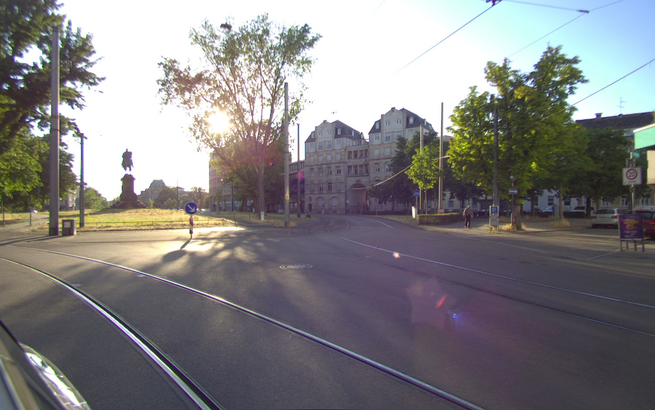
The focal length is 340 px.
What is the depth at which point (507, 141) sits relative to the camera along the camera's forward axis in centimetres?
2273

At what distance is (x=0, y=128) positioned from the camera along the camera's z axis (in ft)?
84.2

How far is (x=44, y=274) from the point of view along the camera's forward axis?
7.50 metres

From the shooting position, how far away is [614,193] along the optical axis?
130 ft

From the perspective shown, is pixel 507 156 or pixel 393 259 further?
pixel 507 156

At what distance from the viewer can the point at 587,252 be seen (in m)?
11.2

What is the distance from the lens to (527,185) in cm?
2238

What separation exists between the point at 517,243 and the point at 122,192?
62.5 m

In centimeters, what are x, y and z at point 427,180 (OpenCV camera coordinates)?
(961, -206, 3121)

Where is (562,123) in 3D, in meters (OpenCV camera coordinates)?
(14.55, -4.74, 20.68)

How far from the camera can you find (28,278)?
709 centimetres

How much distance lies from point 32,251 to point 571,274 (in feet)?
52.3

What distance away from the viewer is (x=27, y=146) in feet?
109

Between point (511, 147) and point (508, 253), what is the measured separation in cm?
1410

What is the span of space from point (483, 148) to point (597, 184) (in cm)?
1759

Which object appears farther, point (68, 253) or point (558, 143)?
point (558, 143)

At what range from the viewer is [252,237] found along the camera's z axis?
16.6 metres

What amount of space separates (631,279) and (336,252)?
7.14m

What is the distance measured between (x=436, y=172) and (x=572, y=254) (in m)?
21.3

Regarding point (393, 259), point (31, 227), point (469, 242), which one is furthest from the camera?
point (31, 227)

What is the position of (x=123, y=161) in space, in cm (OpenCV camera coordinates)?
(-3545, -731, 6069)

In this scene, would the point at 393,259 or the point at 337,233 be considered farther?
the point at 337,233

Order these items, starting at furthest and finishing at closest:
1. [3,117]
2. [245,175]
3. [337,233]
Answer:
[245,175]
[3,117]
[337,233]
